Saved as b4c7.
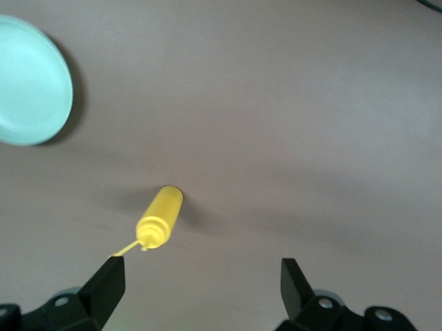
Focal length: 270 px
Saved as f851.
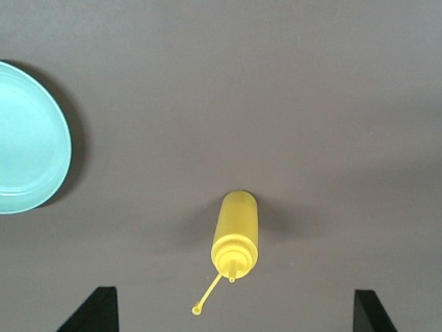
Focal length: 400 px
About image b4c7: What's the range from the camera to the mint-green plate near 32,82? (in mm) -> 452
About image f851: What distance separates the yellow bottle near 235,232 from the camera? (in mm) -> 418
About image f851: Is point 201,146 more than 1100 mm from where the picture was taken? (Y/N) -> N
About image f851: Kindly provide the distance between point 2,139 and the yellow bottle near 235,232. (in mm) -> 337
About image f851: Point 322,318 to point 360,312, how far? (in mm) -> 496
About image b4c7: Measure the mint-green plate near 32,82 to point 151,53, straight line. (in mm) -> 212
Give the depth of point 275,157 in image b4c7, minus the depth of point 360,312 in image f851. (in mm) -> 346
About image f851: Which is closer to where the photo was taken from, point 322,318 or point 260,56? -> point 260,56
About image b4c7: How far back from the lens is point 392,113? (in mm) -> 457
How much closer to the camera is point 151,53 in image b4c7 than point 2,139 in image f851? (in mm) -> 105
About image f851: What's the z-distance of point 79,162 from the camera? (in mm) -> 553
